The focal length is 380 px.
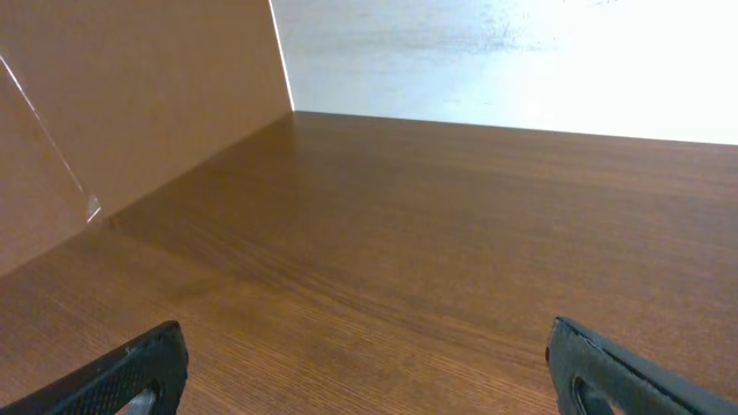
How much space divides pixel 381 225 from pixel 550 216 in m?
0.179

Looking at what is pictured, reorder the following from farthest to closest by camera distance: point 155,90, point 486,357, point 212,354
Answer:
point 155,90 → point 212,354 → point 486,357

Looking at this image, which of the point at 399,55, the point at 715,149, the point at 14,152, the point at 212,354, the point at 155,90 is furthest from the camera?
the point at 399,55

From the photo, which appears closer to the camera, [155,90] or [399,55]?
[155,90]

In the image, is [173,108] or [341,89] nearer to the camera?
[173,108]

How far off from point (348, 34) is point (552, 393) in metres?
0.604

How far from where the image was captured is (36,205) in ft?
1.434

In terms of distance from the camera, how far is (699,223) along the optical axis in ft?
1.161

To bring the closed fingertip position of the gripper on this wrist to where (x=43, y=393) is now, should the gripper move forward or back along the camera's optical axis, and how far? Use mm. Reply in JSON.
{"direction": "back", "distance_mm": 35}

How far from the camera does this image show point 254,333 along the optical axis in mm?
304

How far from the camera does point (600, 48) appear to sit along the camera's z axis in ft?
1.585

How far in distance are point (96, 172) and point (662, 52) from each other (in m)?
0.735

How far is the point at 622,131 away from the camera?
20.55 inches

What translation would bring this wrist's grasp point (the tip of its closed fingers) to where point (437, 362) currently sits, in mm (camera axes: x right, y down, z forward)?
(48, 75, 169)

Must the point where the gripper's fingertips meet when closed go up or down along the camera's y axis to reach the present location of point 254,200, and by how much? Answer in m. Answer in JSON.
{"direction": "up", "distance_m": 0.045}

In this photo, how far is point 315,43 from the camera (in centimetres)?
68.5

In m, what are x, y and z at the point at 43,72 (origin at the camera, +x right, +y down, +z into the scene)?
(-0.376, -0.157, 0.426)

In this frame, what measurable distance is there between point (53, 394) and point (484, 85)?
1.996 ft

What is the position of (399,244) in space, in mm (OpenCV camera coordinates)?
(29, 37, 380)

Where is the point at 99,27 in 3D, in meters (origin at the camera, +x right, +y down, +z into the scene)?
(-0.343, -0.229, 0.468)

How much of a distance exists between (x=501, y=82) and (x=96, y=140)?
571mm

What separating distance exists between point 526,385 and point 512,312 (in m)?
0.061

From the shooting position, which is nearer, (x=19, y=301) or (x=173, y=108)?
(x=19, y=301)

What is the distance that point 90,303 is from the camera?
0.357 meters

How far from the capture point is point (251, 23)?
67.7cm

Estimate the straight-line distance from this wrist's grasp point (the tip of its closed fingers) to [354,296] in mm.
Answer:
236

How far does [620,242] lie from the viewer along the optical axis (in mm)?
346
